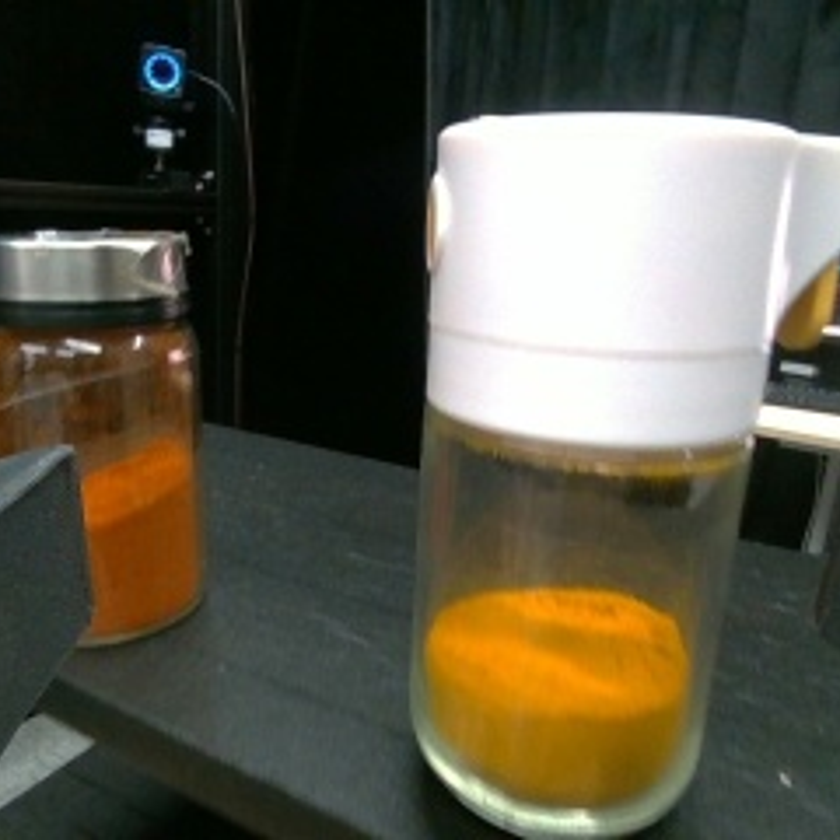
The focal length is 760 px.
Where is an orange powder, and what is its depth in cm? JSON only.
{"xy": [558, 663], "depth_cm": 12.9}
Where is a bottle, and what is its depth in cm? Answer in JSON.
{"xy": [78, 292], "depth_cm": 17.4}
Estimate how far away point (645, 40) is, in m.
2.56
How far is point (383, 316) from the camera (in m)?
1.44
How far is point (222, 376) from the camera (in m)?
1.35
